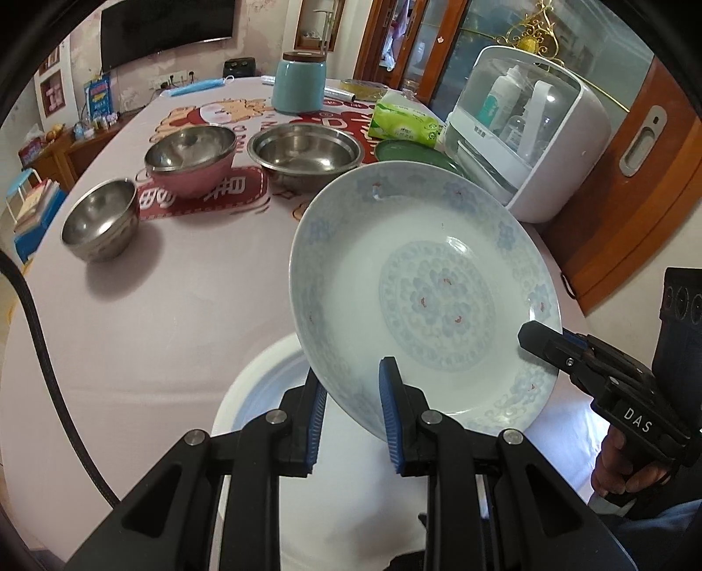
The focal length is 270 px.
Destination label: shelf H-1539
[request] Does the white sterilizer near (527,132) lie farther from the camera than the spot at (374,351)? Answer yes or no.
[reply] Yes.
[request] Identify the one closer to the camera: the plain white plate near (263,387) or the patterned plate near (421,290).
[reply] The patterned plate.
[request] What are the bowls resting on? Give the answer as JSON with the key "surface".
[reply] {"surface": "table with a pale pinkish cover"}
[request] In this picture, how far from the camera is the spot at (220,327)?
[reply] 21.5 cm.
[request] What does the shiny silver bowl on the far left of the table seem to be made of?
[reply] Metal, probably stainless steel
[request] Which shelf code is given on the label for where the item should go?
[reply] H-1539
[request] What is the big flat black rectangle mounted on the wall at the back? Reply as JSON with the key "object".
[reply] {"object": "television"}
